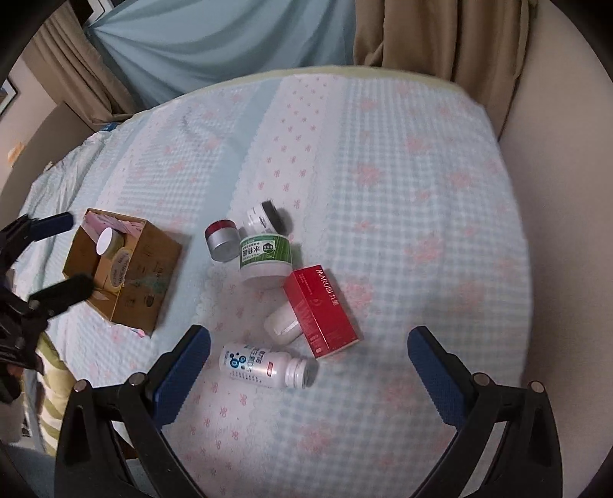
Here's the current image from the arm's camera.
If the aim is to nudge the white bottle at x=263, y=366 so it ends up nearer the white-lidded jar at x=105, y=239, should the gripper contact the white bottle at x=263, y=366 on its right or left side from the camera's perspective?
right
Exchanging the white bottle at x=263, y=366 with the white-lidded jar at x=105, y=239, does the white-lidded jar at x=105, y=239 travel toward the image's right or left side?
right
